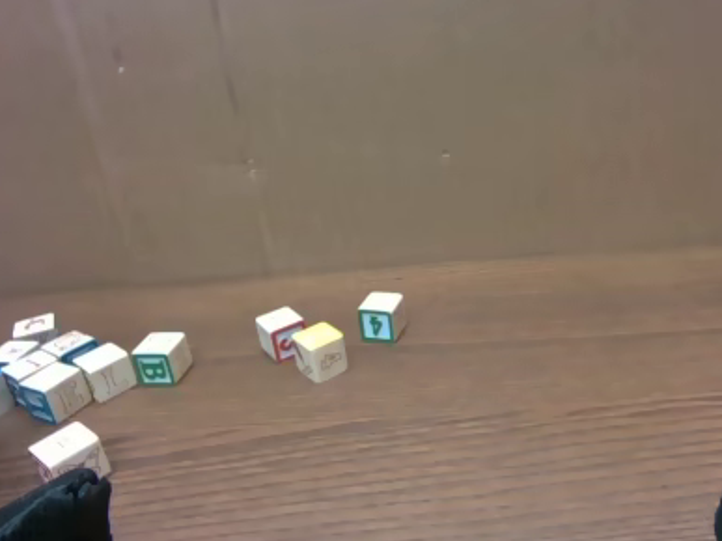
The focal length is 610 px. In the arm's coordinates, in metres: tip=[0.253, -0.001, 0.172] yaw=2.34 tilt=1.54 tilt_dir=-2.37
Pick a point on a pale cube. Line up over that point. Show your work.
Pale cube: at (105, 364)
Going straight down, the gripper lands: below the picture
Gap right in the picture ≈ -0.256 m
Gap up in the picture ≈ 0.301 m
Picture right, in the arm's axes = (cos(yaw), sin(yaw)) = (cos(2.34), sin(2.34)) = (-0.696, 0.718)
Picture up, in the arm's axes = (-sin(yaw), cos(yaw)) = (-0.718, -0.696)
Move = gap right × picture right + gap up × picture up = -0.256 × (-0.696, 0.718) + 0.301 × (-0.718, -0.696) = (-0.038, -0.393) m
Goal = tip + move = (0.253, -0.001) + (-0.038, -0.393) = (0.215, -0.394) m
Distance to move = √((-0.038)² + (-0.393)²) = 0.395 m
Lined up to begin with (within 0.02 m)? 0.395 ≥ 0.02, so no
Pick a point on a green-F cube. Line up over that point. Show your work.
Green-F cube: at (383, 308)
Going straight down, the gripper lands: below the picture
Gap right in the picture ≈ -0.052 m
Gap up in the picture ≈ 0.354 m
Picture right, in the arm's axes = (cos(yaw), sin(yaw)) = (cos(2.34), sin(2.34)) = (-0.696, 0.718)
Picture up, in the arm's axes = (-sin(yaw), cos(yaw)) = (-0.718, -0.696)
Move = gap right × picture right + gap up × picture up = -0.052 × (-0.696, 0.718) + 0.354 × (-0.718, -0.696) = (-0.218, -0.284) m
Goal = tip + move = (0.253, -0.001) + (-0.218, -0.284) = (0.035, -0.285) m
Distance to move = √((-0.218)² + (-0.284)²) = 0.358 m
Lined up to begin with (within 0.02 m)? 0.358 ≥ 0.02, so no
